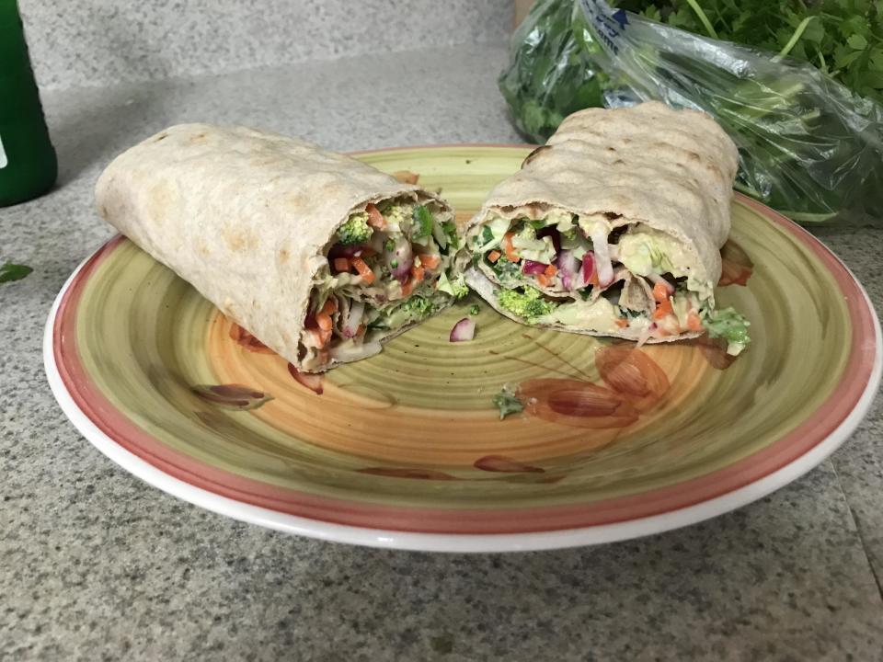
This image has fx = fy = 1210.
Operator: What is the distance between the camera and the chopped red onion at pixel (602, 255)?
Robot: 15 in.
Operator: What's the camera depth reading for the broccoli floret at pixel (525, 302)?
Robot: Roughly 16 in from the viewpoint.
